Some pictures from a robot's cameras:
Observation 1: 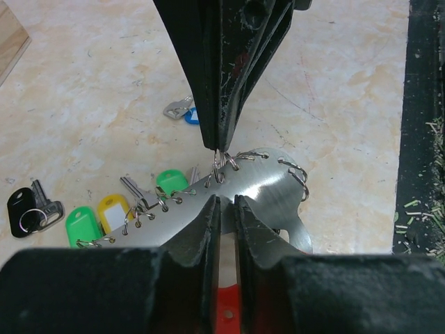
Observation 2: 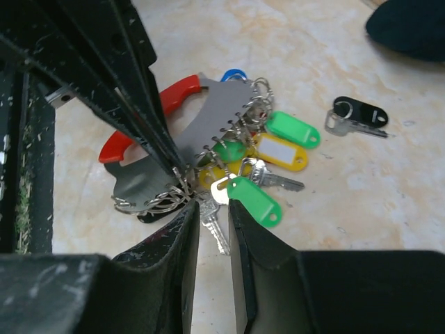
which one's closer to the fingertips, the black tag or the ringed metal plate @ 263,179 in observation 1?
The ringed metal plate.
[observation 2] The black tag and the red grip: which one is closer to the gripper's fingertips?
The red grip.
